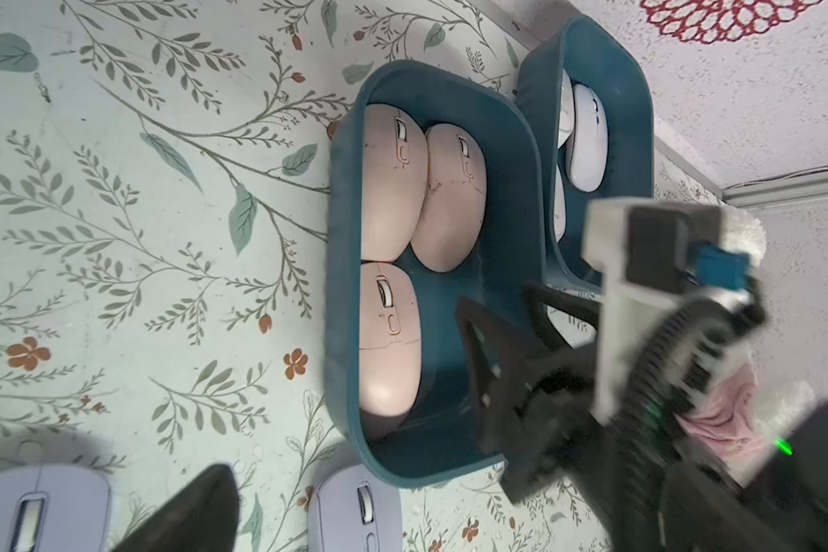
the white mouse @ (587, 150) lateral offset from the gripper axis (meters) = right: 0.141
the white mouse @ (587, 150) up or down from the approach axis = down
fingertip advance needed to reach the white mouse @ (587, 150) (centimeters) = 40.6
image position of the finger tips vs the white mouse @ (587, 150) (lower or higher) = lower
